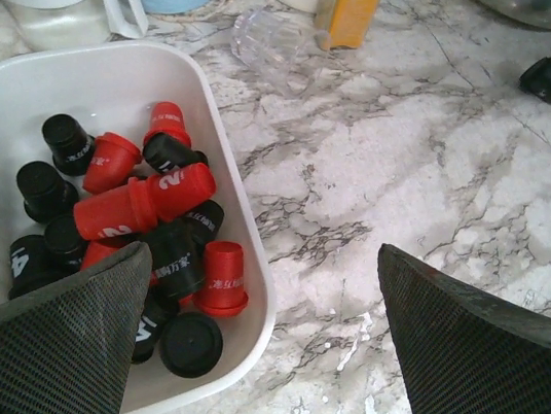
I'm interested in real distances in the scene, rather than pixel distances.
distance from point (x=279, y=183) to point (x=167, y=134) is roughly 9.9 cm
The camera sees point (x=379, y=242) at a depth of 32.2 cm.
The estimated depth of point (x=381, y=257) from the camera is 14.8 cm.
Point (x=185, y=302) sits 25.8 cm from the camera.
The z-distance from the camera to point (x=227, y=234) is 28.6 cm.
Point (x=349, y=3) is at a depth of 35.4 cm.
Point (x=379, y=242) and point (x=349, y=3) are 21.1 cm apart.
